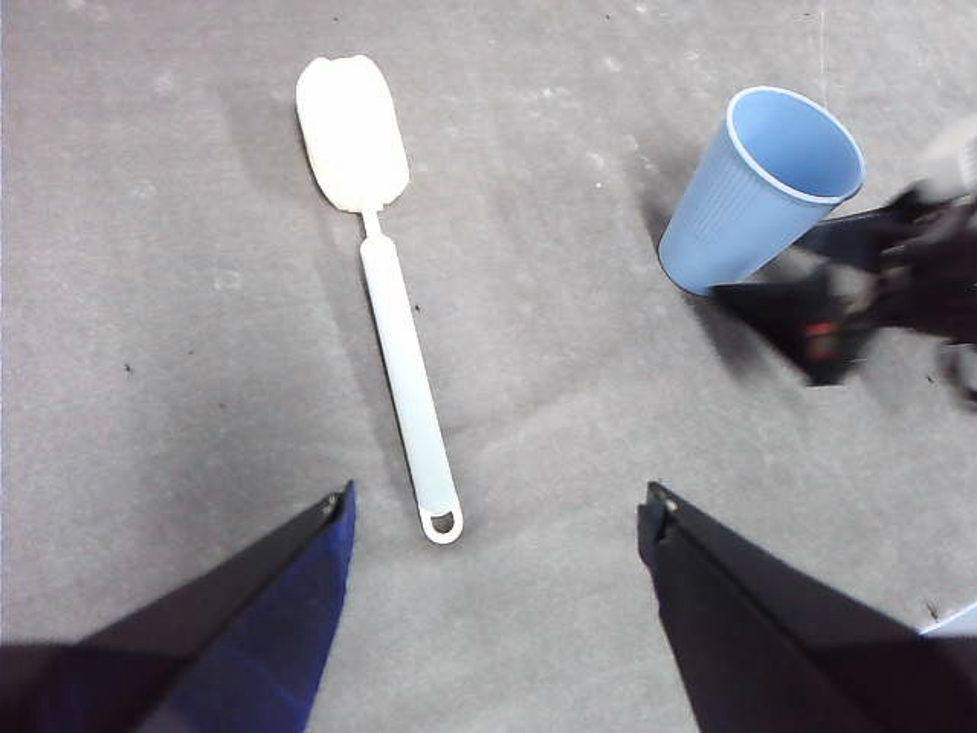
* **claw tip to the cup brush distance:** 9 in
